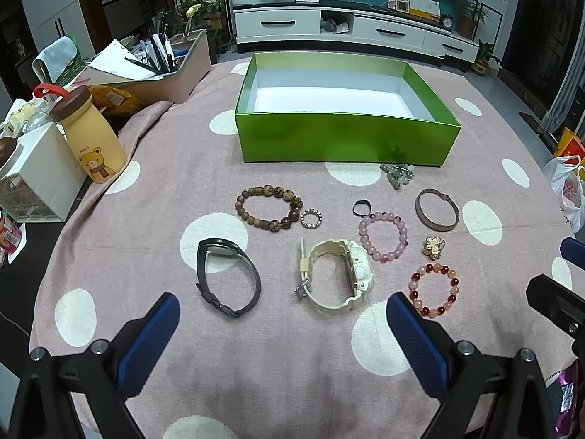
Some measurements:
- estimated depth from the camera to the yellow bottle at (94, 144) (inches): 10.5
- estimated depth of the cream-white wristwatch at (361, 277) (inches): 7.4
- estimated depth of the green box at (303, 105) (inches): 15.1
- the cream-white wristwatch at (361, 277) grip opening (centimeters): 6.2
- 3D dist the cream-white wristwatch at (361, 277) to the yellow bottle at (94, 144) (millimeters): 357
